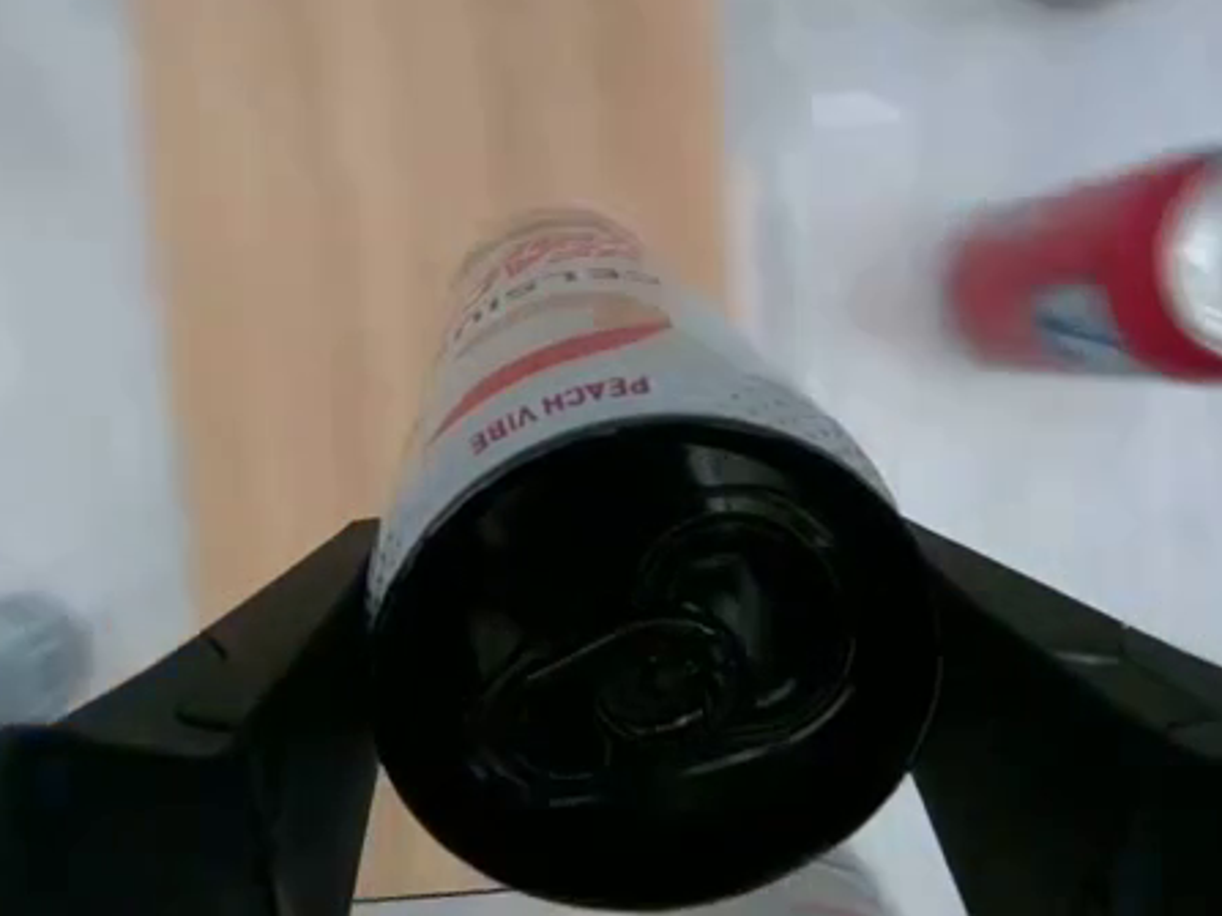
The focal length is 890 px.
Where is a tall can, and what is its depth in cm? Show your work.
Pixel: (654, 635)
Edges: (416, 811), (800, 394)
Span in pixels = √((800 - 416)² + (811 - 394)²) = 567 px
Actual span ≈ 5.4 cm
Distance from the camera = focal length · actual span / span in pixels = 890 · 5.4 / 567 = 8.5 cm
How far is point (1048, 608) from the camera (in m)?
0.09
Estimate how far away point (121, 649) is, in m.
0.36
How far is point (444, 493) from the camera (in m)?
0.08
